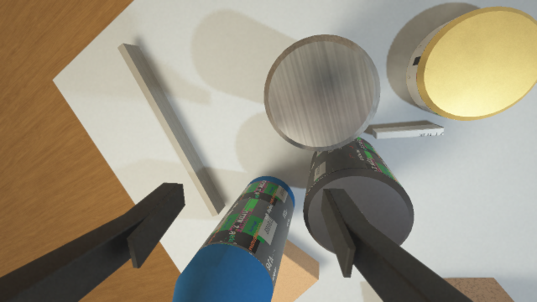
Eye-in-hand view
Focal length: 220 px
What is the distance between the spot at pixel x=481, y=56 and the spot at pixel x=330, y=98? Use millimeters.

144 mm

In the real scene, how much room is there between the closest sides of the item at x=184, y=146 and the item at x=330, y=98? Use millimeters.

147 mm

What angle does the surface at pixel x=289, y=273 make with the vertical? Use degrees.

90°

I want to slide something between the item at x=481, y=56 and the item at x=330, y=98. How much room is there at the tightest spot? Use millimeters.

46 mm

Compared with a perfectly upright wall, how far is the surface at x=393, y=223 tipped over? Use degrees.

90°

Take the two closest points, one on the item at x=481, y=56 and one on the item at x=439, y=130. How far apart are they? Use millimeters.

9 mm

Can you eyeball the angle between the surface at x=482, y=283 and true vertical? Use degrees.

0°

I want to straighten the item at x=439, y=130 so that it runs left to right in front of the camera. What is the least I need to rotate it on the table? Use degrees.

8°

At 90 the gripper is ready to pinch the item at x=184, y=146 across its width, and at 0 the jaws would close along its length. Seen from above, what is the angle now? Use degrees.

63°

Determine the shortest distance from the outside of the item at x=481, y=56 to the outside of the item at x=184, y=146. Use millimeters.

254 mm

